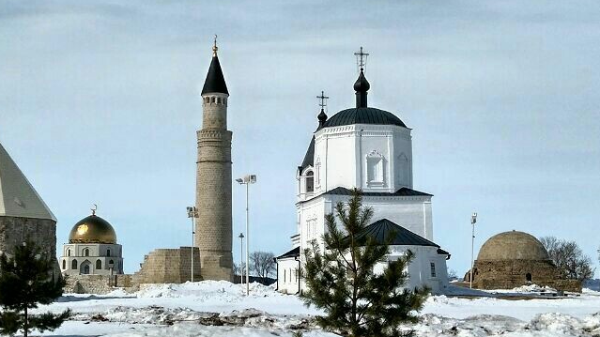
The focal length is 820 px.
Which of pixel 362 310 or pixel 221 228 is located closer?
pixel 362 310

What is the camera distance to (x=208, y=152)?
6952 cm

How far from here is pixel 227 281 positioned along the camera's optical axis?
214ft

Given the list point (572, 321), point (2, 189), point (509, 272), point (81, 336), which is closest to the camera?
point (81, 336)

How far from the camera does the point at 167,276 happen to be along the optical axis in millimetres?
63727

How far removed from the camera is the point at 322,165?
1960 inches

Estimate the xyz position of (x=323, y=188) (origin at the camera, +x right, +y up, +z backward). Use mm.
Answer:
(1400, -1221, -50052)

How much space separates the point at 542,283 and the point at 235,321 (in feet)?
118

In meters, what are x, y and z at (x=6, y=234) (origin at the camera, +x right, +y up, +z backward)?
(-15.52, -3.48, -42.58)

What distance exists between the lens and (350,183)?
48.6m

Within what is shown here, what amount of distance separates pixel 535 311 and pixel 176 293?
76.0 feet

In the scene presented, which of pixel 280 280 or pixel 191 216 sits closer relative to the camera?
pixel 280 280

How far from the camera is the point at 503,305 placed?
3393 cm

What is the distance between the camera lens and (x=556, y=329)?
77.6 ft

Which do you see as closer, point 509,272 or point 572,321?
point 572,321

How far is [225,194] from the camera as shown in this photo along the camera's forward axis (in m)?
69.8

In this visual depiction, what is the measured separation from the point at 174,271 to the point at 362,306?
52138mm

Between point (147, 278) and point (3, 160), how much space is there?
21464 millimetres

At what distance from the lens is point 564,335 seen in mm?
16976

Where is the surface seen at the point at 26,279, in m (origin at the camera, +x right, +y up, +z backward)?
(-6.53, -2.65, -19.26)

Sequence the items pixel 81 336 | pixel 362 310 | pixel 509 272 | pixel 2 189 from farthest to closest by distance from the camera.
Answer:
pixel 509 272, pixel 2 189, pixel 81 336, pixel 362 310

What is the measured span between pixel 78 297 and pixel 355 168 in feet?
58.8

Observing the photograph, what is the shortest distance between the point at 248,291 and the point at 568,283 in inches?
854
